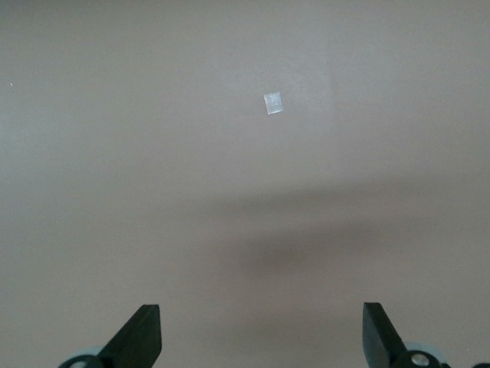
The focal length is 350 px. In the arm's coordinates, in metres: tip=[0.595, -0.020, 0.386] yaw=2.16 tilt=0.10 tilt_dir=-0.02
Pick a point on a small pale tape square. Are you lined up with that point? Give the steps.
Small pale tape square: pixel (273, 101)
Spot straight below the gripper: (291, 177)
Gap right in the image ≈ -0.027 m
Gap up in the image ≈ 0.118 m
Image right, in the arm's axes = (cos(yaw), sin(yaw)) = (cos(2.16), sin(2.16)) = (-0.556, 0.831)
Image up, in the arm's axes = (-sin(yaw), cos(yaw)) = (-0.831, -0.556)
Move = gap right × image right + gap up × image up = -0.027 × (-0.556, 0.831) + 0.118 × (-0.831, -0.556) = (-0.083, -0.088) m
New position = tip + move = (0.595, -0.020) + (-0.083, -0.088) = (0.512, -0.108) m
Distance to move = √((-0.083)² + (-0.088)²) = 0.121 m
Lined up (within 0.02 m)? 0.121 ≥ 0.02, so no
